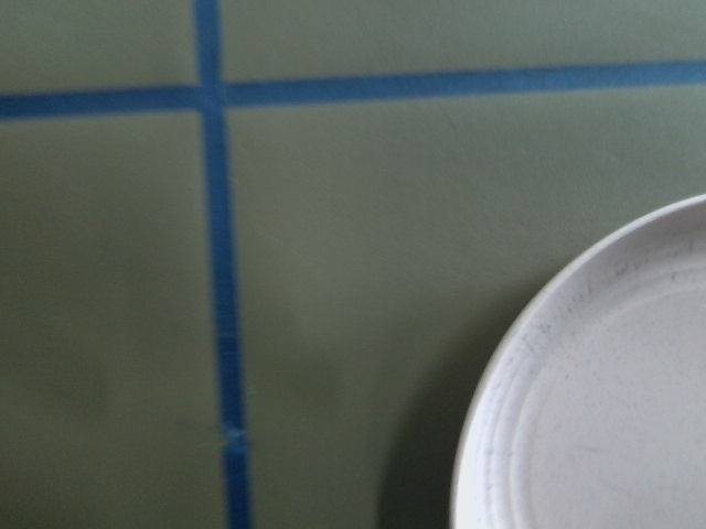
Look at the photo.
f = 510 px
The point at 658,190 — depth?
(A) 137 millimeters (B) 210 millimeters
-> B
Give me the depth of the point at 195,316.
(A) 202 millimeters (B) 122 millimeters
-> A
Camera-to-point at 354,236 range?
(A) 42 millimeters (B) 71 millimeters (C) 120 millimeters (D) 204 millimeters
-> D
What is the distance between the camera and the point at 480,352?
(A) 122 millimeters (B) 71 millimeters (C) 209 millimeters (D) 358 millimeters
-> C
